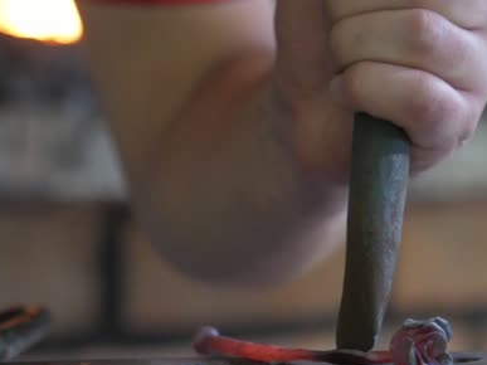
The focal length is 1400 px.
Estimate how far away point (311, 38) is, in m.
0.54
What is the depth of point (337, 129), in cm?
55.5
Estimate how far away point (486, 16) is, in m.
0.52
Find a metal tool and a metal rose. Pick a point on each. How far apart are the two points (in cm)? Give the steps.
Metal tool: at (371, 229), depth ~ 48.2 cm
Metal rose: at (423, 349), depth ~ 47.2 cm
Gap in the image plane ~ 4.4 cm
Depth gap = 48.2 - 47.2 = 1.0 cm
Distance = sqrt(gap in the image plane**2 + depth gap**2) = sqrt(4.4**2 + 1.0**2) = 4.5 cm
